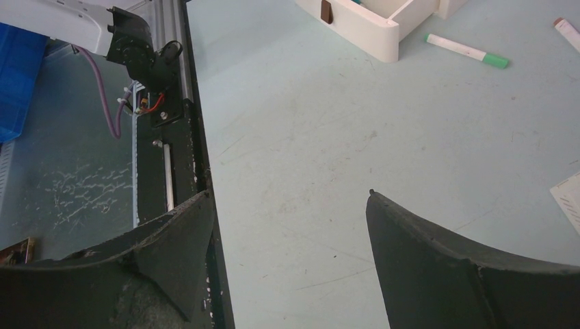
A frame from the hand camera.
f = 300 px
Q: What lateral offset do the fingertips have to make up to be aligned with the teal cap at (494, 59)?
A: 28.7 centimeters right
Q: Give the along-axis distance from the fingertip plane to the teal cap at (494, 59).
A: 29.2 centimeters
